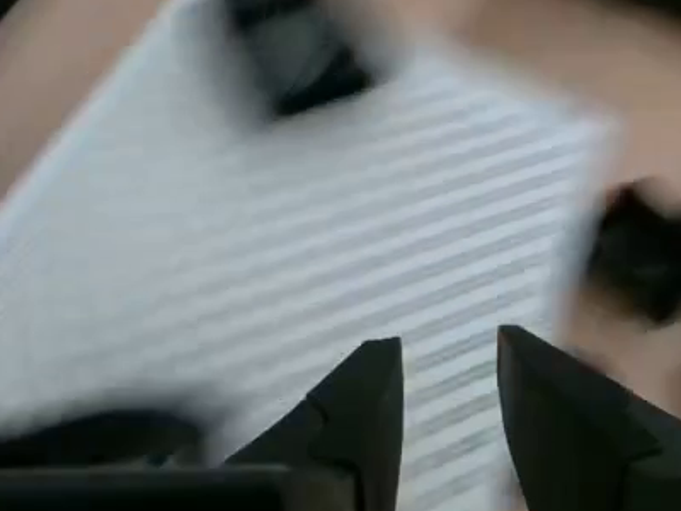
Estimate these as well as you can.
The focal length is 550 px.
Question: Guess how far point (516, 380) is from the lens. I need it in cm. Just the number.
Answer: 8.9

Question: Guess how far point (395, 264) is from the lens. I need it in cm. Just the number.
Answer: 22.5

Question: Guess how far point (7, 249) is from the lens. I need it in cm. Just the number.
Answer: 21.3

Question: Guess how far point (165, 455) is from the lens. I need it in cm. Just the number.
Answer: 18.6

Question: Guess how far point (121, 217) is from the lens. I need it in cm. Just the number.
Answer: 22.2

